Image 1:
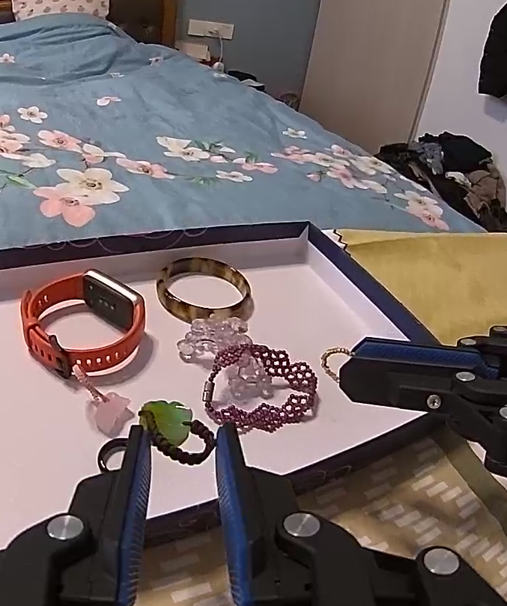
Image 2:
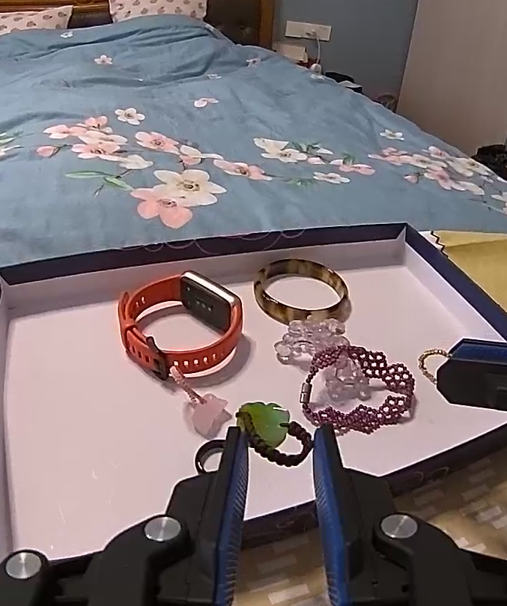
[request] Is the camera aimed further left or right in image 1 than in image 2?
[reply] Right.
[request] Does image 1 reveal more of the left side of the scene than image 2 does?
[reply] No.
